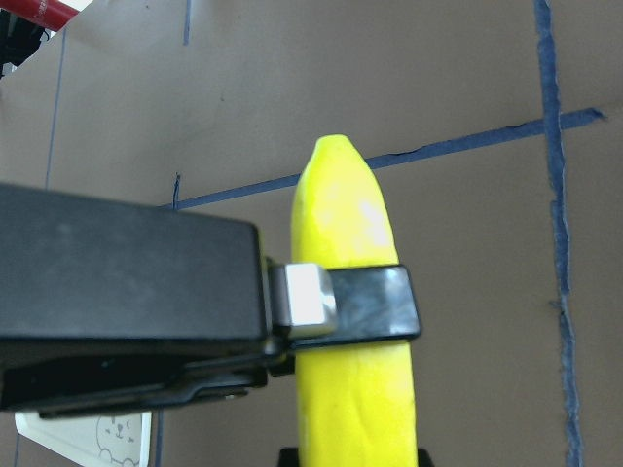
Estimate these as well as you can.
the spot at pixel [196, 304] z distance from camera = 7.6 cm
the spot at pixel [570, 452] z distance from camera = 24.6 cm
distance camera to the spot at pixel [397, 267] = 10.6 cm
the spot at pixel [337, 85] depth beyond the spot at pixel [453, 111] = 7.3 cm
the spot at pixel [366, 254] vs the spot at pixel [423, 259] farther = The spot at pixel [423, 259]
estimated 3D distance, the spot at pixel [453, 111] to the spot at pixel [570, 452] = 22.3 cm
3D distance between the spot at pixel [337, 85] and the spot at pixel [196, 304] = 34.7 cm
